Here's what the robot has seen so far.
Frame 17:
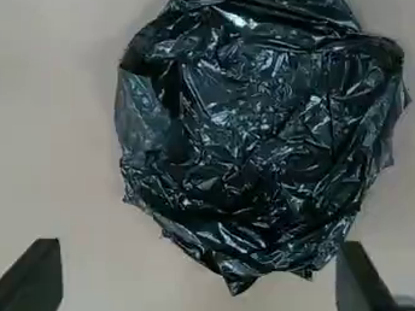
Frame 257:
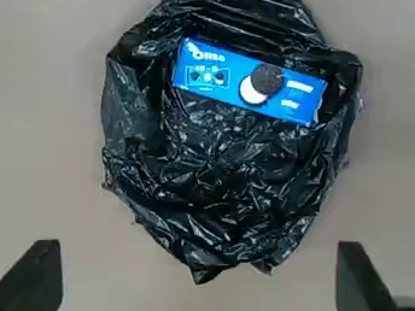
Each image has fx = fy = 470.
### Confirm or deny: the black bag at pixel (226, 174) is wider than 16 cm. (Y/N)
Y

